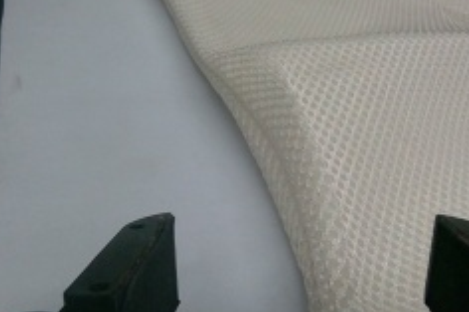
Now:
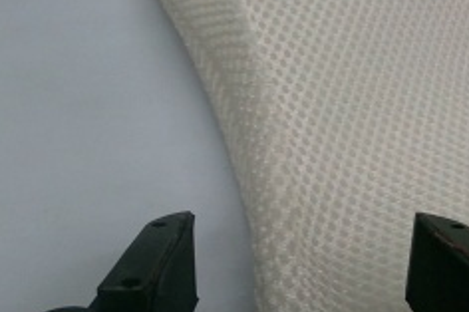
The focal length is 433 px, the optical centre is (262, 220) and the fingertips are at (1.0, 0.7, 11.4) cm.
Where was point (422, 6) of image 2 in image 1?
[439, 89]
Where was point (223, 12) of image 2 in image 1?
[273, 89]
